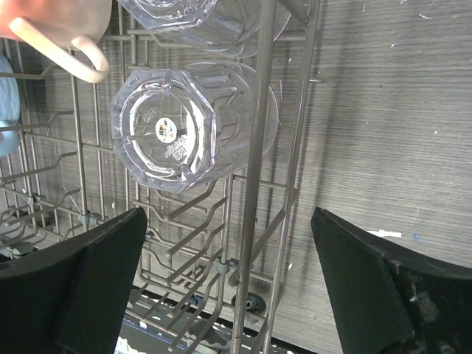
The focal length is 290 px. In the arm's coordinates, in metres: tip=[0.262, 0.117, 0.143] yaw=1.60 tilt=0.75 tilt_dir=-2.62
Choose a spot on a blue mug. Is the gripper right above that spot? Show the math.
Blue mug: at (13, 95)
Spot straight below the gripper: (287, 170)
Offset right in the image ~ -0.299 m
Offset up in the image ~ 0.072 m
Image right, in the arm's axes = (cos(yaw), sin(yaw)) = (cos(1.60), sin(1.60)) = (-0.029, 1.000)
Image up, in the arm's axes = (-sin(yaw), cos(yaw)) = (-1.000, -0.029)
Move = offset right * image right + offset up * image up = -0.299 * (-0.029, 1.000) + 0.072 * (-1.000, -0.029) = (-0.063, -0.301) m
Goal = tip + move = (0.262, 0.117) + (-0.063, -0.301) = (0.199, -0.184) m
Length of the move = sqrt((-0.063)**2 + (-0.301)**2) = 0.308 m
Lined up (within 0.02 m)? 0.308 >= 0.02, so no
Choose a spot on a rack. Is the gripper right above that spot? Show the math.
Rack: at (63, 209)
Spot straight below the gripper: (287, 170)
Offset right in the image ~ -0.296 m
Offset up in the image ~ -0.073 m
Image right, in the arm's axes = (cos(yaw), sin(yaw)) = (cos(1.60), sin(1.60)) = (-0.029, 1.000)
Image up, in the arm's axes = (-sin(yaw), cos(yaw)) = (-1.000, -0.029)
Move = offset right * image right + offset up * image up = -0.296 * (-0.029, 1.000) + (-0.073) * (-1.000, -0.029) = (0.082, -0.294) m
Goal = tip + move = (0.262, 0.117) + (0.082, -0.294) = (0.344, -0.177) m
Length of the move = sqrt(0.082**2 + (-0.294)**2) = 0.305 m
Lined up (within 0.02 m)? 0.305 >= 0.02, so no
